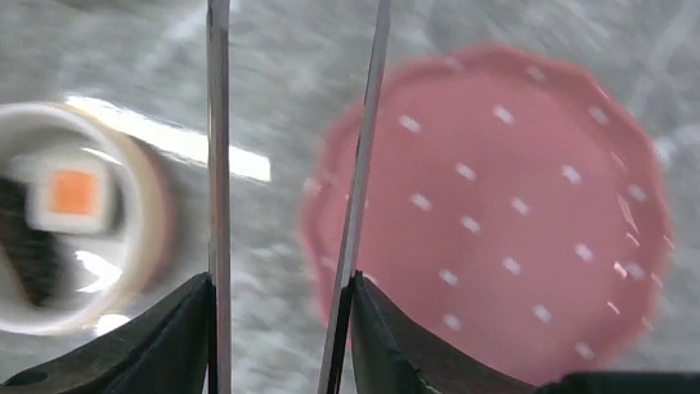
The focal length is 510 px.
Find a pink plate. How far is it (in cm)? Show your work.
Pixel: (494, 202)
Edge pixels: (369, 189), (671, 240)
Apparent size = √((671 - 369)² + (240 - 189)²) = 306 px
True size ≈ 16.0 cm
Distance from the camera = focal length × true size / apparent size = 510 × 16.0 / 306 = 26.7 cm
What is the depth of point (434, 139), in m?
0.28
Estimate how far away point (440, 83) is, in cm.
27.6
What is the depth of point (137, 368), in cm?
8.2
